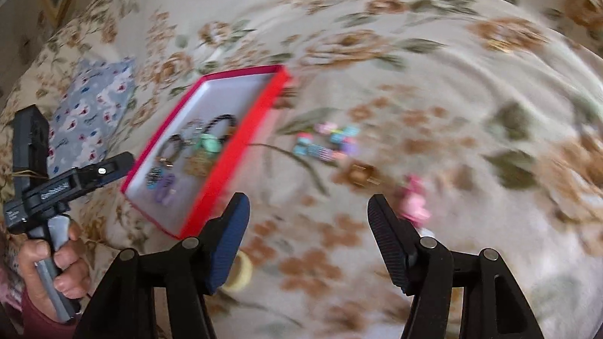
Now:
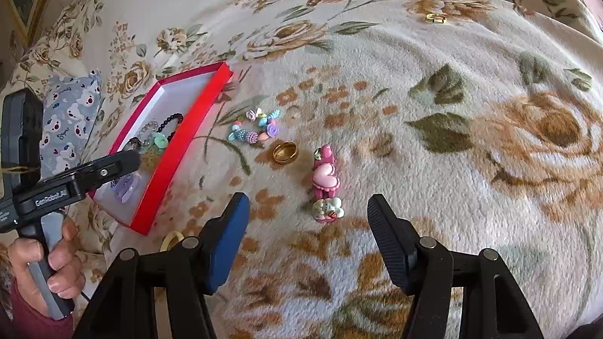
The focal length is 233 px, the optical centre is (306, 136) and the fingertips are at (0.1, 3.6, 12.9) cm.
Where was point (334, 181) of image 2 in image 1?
[423, 212]
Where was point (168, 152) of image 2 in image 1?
[222, 158]
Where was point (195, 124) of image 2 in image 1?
[251, 129]
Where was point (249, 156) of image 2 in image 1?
[322, 174]
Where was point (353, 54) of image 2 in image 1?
[427, 76]
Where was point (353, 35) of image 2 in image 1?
[423, 55]
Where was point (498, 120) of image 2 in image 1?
[556, 161]
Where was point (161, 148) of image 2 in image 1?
[211, 151]
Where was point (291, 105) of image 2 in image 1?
[366, 124]
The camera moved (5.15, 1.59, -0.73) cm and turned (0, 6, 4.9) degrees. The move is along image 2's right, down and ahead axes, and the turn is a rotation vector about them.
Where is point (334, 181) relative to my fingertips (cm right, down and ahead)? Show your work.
Match in image 1: (423, 212)
Lens distortion: too large to triangulate
Estimated depth ≈ 15.9 cm
Right of the camera = (x - centre x) * depth / focal length = (334 - 306) * 15.9 / 233 = 1.9 cm
Down from the camera = (y - centre y) * depth / focal length = (181 - 136) * 15.9 / 233 = 3.1 cm
From the fingertips = (right, down, depth) - fingertips = (1.9, 3.1, 15.9) - (0.1, 3.6, 12.9) = (1.8, -0.5, 3.0) cm
Would the fingertips close on that exact spot? no
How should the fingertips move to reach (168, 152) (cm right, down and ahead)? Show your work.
Match in image 1: (222, 158)
Lens distortion: too large to triangulate
Estimated depth ≈ 25.1 cm
Right of the camera ≈ -16.9 cm
Down from the camera ≈ 2.0 cm
From the fingertips = (right, down, depth) - fingertips = (-16.9, 2.0, 25.1) - (0.1, 3.6, 12.9) = (-17.0, -1.6, 12.2) cm
Would the fingertips close on that exact spot? no
